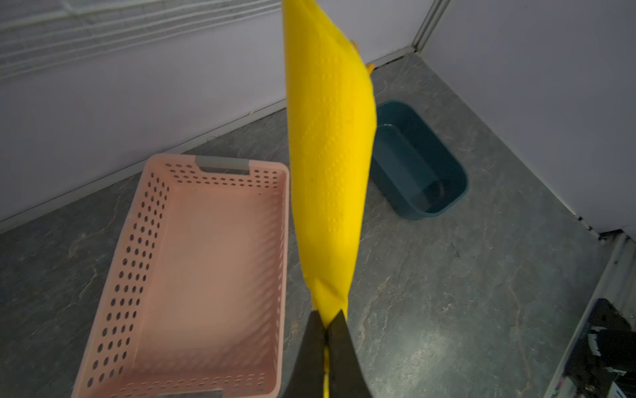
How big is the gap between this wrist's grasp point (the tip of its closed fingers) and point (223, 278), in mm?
318

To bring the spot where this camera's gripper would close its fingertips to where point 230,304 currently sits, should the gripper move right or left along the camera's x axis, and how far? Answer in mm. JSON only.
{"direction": "left", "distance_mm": 142}

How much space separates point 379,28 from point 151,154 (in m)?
0.590

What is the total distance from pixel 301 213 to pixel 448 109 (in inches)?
27.25

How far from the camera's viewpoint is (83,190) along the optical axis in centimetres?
38.0

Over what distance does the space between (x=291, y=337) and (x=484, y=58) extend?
790 mm

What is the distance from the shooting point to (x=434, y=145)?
489 mm

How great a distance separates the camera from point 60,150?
32.9 cm

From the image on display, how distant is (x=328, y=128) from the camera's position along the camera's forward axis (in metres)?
0.065

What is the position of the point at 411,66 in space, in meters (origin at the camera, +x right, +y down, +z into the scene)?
(0.264, -0.358, 0.661)

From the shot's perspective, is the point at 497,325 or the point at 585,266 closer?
the point at 497,325

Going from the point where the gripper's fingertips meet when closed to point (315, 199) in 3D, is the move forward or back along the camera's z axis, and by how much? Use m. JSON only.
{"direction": "back", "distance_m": 0.023}

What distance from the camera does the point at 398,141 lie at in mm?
537

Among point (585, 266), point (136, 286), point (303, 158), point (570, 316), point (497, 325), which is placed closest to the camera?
point (303, 158)

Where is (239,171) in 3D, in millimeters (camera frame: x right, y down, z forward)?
(-144, -39, 391)

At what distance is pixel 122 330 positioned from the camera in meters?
0.290

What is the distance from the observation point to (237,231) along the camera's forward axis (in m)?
0.390

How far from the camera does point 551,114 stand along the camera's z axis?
0.551 meters

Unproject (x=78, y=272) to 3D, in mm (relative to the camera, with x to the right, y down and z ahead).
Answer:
(-364, 106, 333)

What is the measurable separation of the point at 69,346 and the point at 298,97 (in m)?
0.464

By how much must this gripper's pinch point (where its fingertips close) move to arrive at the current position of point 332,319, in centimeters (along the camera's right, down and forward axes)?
(0.5, -0.9, -1.2)

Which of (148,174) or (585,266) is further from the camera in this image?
(585,266)

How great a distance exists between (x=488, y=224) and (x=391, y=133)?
290 millimetres

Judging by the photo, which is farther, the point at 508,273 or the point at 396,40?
the point at 396,40

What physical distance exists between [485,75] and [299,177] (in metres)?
0.787

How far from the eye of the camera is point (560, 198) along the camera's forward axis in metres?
0.575

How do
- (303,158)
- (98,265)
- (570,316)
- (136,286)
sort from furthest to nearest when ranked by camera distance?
(570,316) > (98,265) > (136,286) > (303,158)
